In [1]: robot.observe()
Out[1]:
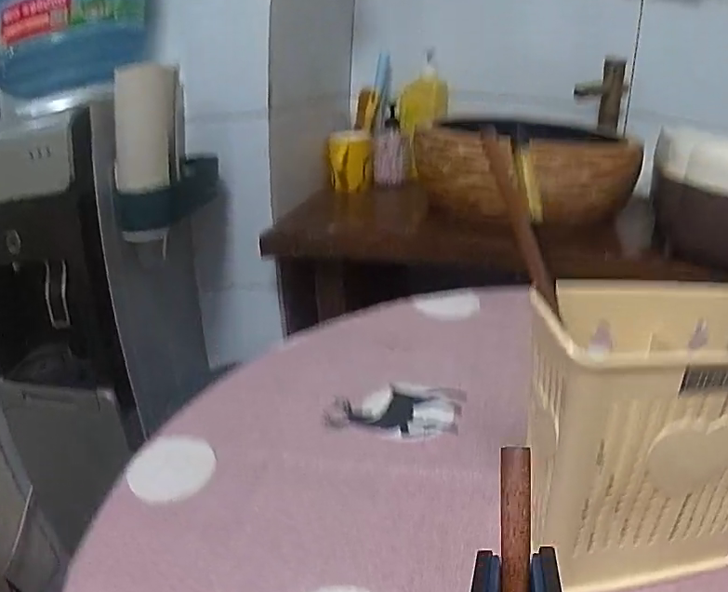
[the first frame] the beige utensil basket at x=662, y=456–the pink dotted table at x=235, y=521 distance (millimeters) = 257
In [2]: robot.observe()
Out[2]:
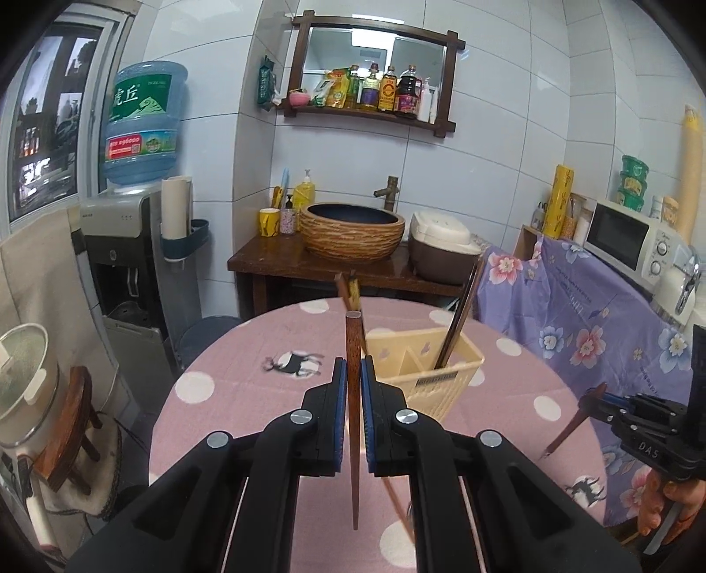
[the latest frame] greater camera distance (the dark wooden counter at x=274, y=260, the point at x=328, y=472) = dark wooden counter at x=274, y=260
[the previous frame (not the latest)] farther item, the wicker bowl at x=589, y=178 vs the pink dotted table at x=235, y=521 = wicker bowl
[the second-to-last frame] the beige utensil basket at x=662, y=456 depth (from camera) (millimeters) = 217
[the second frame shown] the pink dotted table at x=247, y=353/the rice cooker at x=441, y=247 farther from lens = rice cooker
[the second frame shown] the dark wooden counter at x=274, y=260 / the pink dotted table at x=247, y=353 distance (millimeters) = 449
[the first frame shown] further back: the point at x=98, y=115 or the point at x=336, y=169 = point at x=336, y=169
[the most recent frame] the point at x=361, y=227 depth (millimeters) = 797
